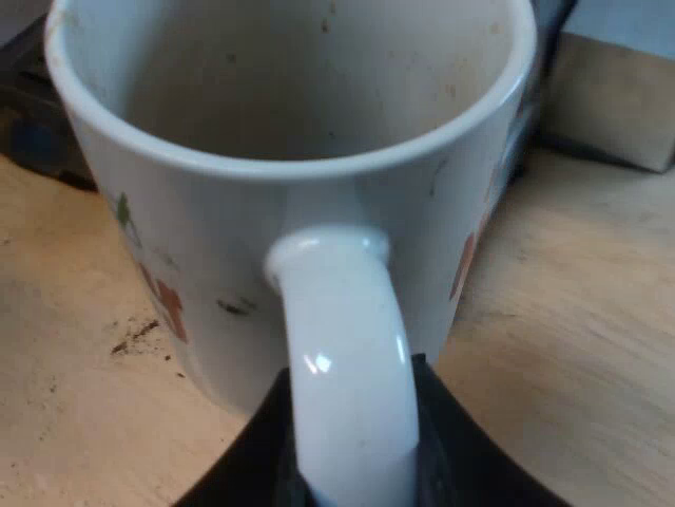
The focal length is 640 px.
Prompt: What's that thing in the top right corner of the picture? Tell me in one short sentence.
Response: It is a pale, block-shaped object with a lighter grey top.

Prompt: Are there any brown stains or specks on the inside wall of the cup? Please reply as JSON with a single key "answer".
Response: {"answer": "yes"}

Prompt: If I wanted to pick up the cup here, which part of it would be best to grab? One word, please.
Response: Handle

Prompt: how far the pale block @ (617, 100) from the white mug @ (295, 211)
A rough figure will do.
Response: About 33 cm

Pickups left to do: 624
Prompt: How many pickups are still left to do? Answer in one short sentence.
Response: There are 624 pickups left to do.

